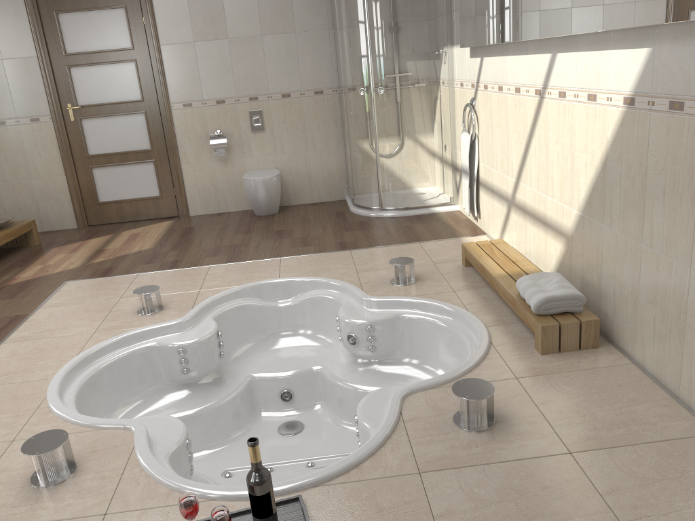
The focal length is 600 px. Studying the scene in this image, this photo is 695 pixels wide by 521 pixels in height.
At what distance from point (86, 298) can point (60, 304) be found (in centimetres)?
15

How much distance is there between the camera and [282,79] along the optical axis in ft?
18.2

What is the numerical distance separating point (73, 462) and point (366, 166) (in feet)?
11.6

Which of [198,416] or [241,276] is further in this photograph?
[241,276]

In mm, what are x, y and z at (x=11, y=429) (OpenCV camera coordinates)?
(-1347, 677, 2416)

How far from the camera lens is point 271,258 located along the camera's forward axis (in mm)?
4302

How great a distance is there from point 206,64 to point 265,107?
0.64 metres

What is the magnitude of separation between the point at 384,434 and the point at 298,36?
4271 mm

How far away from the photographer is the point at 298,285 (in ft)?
12.4

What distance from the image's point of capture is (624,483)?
5.94 ft

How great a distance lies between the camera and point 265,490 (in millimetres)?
1668

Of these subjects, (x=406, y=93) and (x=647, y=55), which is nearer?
(x=647, y=55)

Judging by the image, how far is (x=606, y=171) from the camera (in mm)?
2555

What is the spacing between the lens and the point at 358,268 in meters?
3.91

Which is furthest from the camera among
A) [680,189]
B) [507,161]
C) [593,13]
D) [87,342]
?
[507,161]

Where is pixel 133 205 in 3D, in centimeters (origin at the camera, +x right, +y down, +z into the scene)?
(-206, -53, 579)

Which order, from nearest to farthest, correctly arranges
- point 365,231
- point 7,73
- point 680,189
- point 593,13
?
point 680,189 < point 593,13 < point 365,231 < point 7,73

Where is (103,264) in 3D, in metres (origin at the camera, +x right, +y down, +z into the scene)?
(-1.84, 0.03, 4.54)

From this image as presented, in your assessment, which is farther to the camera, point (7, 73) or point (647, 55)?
point (7, 73)

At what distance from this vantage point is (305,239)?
15.4ft

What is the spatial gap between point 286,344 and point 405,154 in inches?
79.7

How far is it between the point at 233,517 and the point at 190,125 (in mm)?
4437

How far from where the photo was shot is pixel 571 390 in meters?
2.32
